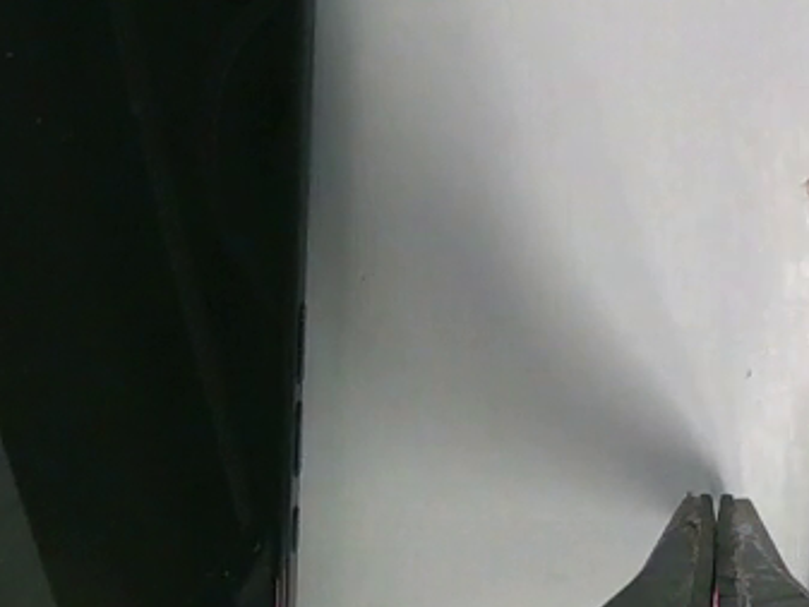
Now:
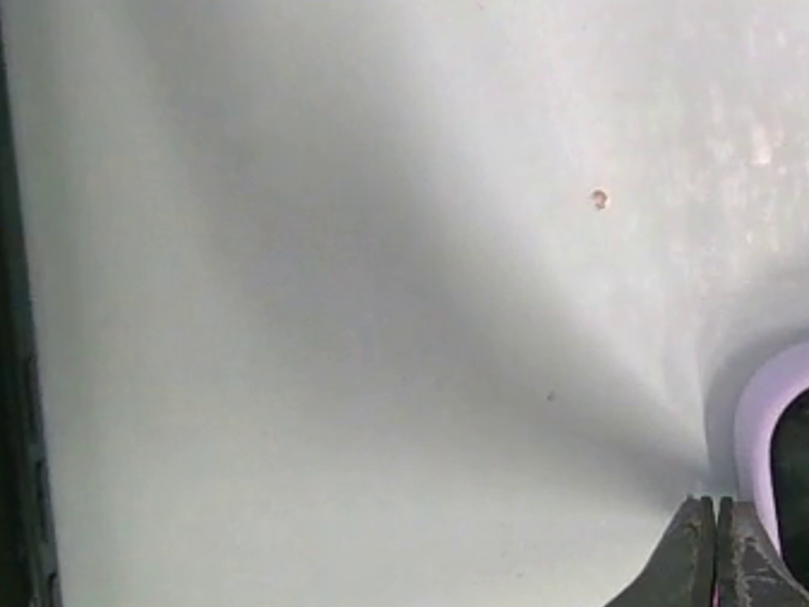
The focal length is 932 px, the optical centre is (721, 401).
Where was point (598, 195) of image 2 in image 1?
out of view
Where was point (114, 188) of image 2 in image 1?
[393, 154]
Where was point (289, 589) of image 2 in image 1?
[498, 540]
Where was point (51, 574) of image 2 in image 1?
[294, 509]
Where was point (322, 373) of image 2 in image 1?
[552, 335]
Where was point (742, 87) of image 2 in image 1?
out of view
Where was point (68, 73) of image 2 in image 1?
[370, 50]
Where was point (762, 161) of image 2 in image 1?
out of view
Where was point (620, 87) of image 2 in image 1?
out of view
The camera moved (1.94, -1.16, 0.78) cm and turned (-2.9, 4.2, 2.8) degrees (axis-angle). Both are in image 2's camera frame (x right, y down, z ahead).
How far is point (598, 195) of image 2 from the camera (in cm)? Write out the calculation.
In image 1: out of view, so can't triangulate
Estimated depth ≈ 13.1 cm
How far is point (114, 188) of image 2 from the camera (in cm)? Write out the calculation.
In image 1: (393, 154)
Lens distortion: small
With the camera's turn undone = (393, 154) rotated by (2.9, -4.2, -2.8) degrees = (295, 113)
Shift in x = 295 - 114 = 181 px
Pixels from centre = 295 - 721 = -426 px
Depth = (focal length · move right - pixels from centre · move ahead) / shift = (932 · 1.94 - (-426) · 0.78) / 181 = (1808.08 - (-332.28)) / 181 = 2140.36 / 181 = 11.8 cm
